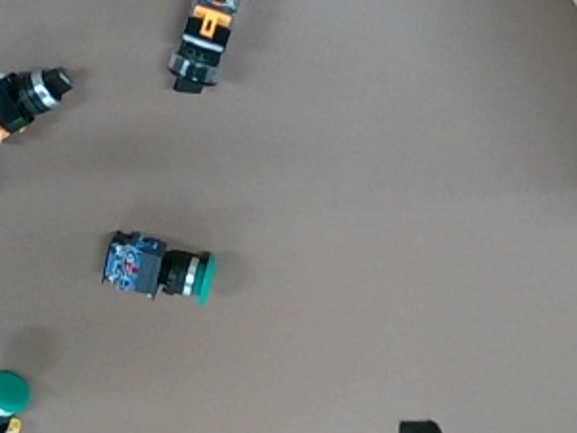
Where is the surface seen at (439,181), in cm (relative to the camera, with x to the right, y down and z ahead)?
(10.8, -2.6, 54.6)

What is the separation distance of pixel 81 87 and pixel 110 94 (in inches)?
0.82

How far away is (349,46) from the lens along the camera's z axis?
507mm

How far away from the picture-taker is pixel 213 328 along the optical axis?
1.919ft

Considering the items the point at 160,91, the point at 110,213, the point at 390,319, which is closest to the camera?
the point at 160,91

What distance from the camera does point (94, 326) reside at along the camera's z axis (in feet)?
1.90

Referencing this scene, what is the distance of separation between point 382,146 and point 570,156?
0.440 ft

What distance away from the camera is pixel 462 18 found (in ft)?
1.65

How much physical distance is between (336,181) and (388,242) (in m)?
0.06

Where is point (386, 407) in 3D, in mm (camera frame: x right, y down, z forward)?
(77, 153, 617)

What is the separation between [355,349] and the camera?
0.60 m

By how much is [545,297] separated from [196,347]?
0.27 meters

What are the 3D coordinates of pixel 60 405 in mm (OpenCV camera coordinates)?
(-188, 155, 606)

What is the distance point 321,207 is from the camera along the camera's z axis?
550mm

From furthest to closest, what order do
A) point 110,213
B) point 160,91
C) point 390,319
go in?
point 390,319, point 110,213, point 160,91

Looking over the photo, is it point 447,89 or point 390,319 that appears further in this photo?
point 390,319

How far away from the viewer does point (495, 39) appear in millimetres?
509

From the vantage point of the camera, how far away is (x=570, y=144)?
540 mm

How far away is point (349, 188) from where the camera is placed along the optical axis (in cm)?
54.6

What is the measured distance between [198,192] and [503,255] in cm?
23.2

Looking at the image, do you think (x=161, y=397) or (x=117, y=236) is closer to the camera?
(x=117, y=236)

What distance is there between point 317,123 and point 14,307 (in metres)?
0.28

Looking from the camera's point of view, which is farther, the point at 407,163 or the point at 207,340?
the point at 207,340
